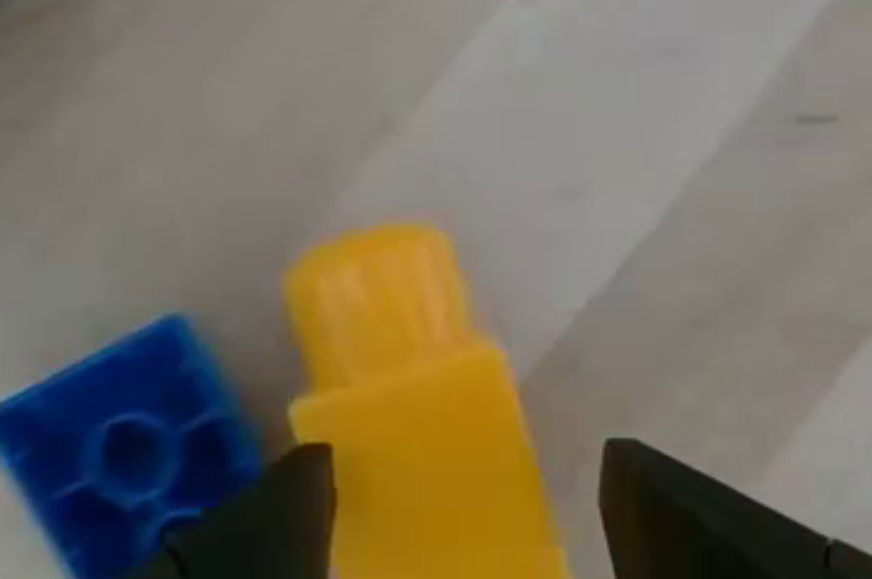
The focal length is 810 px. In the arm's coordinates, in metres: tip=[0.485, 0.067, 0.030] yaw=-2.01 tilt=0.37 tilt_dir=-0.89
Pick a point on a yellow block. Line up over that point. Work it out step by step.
Yellow block: pixel (417, 456)
Going straight down, the gripper lands at: (459, 467)
Error right in the picture: about -0.005 m
Error up in the picture: about 0.002 m
Picture right, in the arm's axes = (cos(yaw), sin(yaw)) = (cos(-2.01), sin(-2.01)) = (-0.425, -0.905)
Picture up, in the arm's axes = (-sin(yaw), cos(yaw)) = (0.905, -0.425)
Move = error right * picture right + error up * picture up = -0.005 * (-0.425, -0.905) + 0.002 * (0.905, -0.425) = (0.004, 0.004) m
Goal = tip + move = (0.485, 0.067) + (0.004, 0.004) = (0.489, 0.071) m
Length of the move = sqrt(0.004^2 + 0.004^2) = 0.006 m
Lined up before moving (within 0.02 m)? 0.006 < 0.02, so yes
